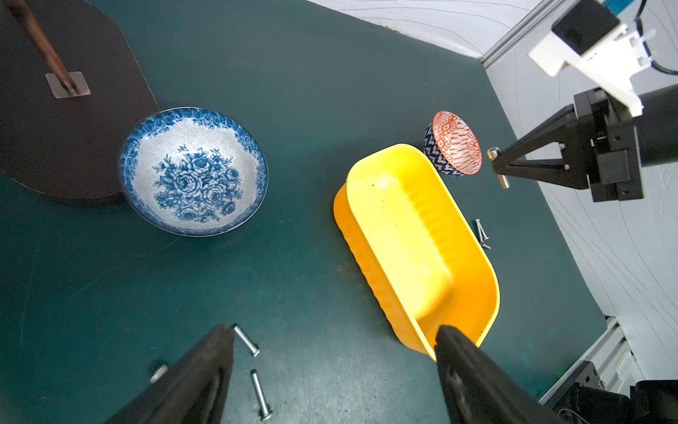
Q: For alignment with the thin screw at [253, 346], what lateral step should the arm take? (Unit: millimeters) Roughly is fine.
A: 80 mm left
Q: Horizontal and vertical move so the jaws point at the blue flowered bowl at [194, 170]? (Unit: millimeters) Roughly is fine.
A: 147 mm left, 7 mm up
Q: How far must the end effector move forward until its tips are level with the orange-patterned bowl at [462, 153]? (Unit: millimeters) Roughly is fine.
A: 370 mm
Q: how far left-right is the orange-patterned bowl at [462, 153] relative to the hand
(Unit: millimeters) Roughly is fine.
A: 235 mm right
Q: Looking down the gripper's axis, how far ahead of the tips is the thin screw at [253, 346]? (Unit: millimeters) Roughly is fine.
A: 85 mm
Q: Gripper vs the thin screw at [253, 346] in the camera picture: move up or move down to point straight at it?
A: Down
